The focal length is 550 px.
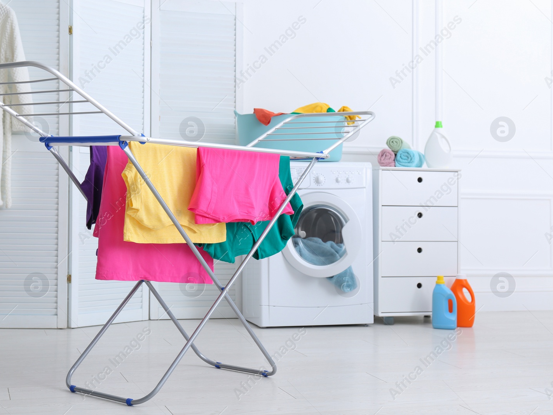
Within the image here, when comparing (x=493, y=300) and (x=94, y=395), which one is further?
(x=493, y=300)

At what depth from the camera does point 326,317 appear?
313cm

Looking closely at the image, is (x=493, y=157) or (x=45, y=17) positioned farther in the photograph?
(x=493, y=157)

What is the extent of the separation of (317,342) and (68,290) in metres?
1.42

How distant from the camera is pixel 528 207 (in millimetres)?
3920

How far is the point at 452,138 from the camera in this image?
386cm

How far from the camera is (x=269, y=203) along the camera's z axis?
1938 mm

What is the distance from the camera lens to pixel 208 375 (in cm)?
208

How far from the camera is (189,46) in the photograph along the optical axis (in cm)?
339

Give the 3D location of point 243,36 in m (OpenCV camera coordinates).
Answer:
(-0.21, -1.09, 3.51)

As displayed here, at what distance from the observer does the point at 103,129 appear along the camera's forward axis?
3.16m

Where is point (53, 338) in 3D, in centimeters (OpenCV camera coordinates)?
(-113, 66, 276)

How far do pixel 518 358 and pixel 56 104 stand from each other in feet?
8.87

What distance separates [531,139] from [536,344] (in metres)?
1.77

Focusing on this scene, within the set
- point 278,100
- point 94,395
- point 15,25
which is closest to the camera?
point 94,395

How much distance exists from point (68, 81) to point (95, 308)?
7.12ft

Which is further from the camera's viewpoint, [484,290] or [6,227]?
[484,290]

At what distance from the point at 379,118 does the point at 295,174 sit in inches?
37.1

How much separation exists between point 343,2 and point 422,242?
1.67m

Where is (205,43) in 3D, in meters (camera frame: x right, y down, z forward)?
(-0.44, -1.02, 3.42)

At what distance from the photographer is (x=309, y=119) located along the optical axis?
3133mm

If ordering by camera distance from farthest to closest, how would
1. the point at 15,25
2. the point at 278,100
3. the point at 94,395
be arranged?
the point at 278,100
the point at 15,25
the point at 94,395

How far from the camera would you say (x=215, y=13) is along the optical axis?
344 centimetres
